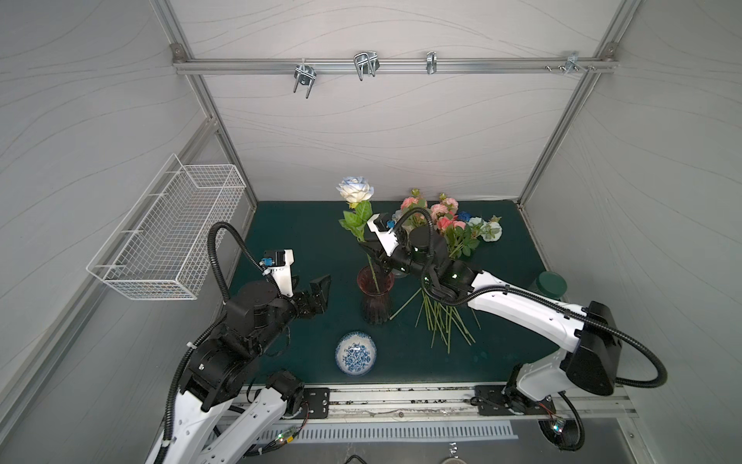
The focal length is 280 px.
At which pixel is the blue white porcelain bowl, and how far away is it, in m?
(355, 353), 0.829 m
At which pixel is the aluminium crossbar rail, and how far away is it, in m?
(180, 64), 0.790 m
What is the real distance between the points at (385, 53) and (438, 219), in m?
0.586
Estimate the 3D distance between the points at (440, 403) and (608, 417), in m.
0.428
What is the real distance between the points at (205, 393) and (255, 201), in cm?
97.6
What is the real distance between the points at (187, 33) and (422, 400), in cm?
119.9
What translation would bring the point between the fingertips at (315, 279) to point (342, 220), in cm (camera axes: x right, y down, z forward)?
5.8, -13.5, 2.3
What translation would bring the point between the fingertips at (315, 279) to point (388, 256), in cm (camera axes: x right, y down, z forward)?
16.6, -5.5, -1.7
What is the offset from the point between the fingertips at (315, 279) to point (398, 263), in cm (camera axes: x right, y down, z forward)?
18.7, -3.9, -2.6
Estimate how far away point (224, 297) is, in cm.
42.1
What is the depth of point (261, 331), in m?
0.466
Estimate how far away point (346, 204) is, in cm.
63.0
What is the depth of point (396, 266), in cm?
62.2
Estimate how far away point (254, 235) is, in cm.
112.7
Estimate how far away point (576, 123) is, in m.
0.963
